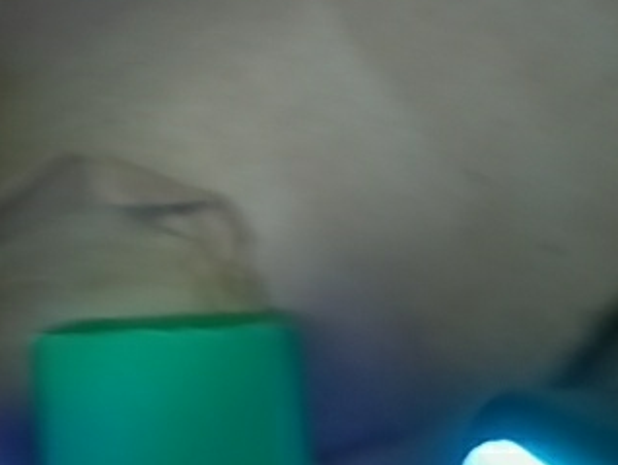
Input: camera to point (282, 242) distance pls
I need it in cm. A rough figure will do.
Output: About 9 cm.
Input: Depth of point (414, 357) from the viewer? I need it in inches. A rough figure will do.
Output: About 4 in.
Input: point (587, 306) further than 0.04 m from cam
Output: Yes.
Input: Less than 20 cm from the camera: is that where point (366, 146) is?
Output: Yes.
